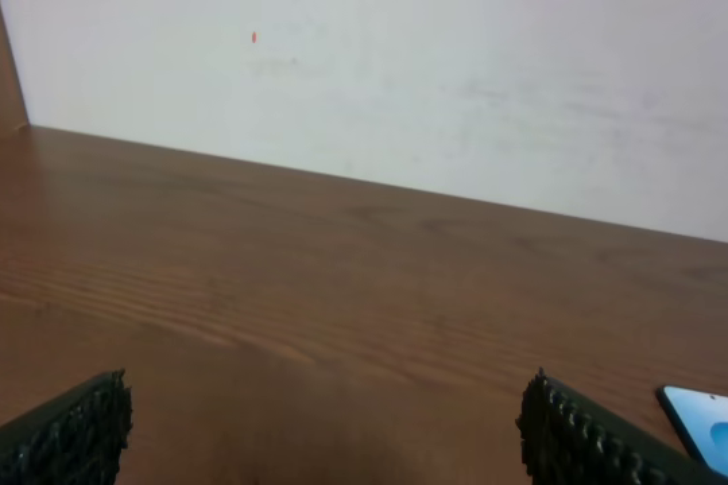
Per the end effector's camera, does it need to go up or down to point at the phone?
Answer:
down
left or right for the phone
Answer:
right
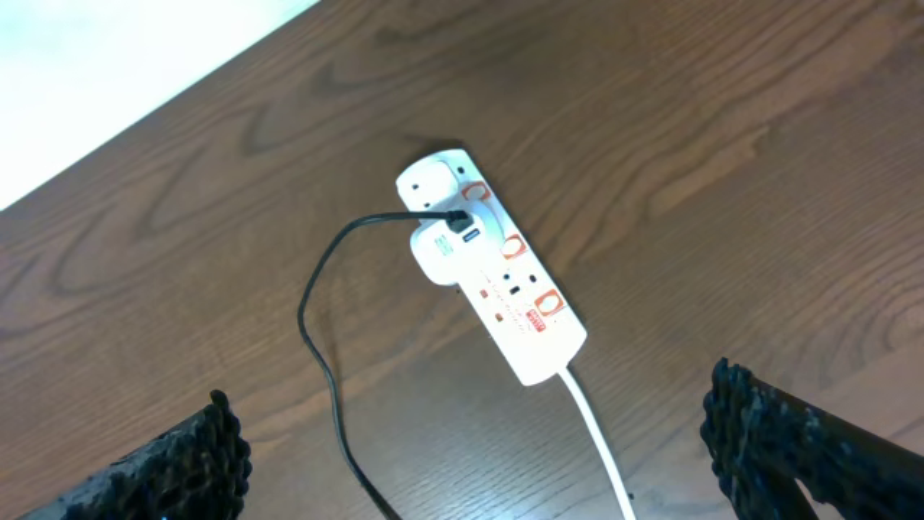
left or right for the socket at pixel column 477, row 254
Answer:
right
